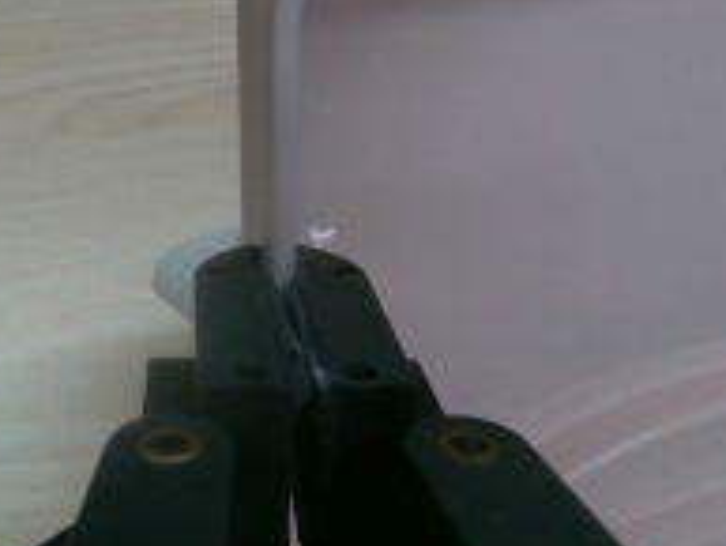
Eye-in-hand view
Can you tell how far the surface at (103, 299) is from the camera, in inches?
Maybe 11.2in.
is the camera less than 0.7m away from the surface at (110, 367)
yes
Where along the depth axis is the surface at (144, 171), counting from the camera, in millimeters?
The depth is 301mm.
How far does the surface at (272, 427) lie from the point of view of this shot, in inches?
Roughly 3.1in.
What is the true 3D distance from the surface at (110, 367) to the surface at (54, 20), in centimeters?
13.7cm or so.
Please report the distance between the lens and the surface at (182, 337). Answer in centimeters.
It's 29.2cm away.
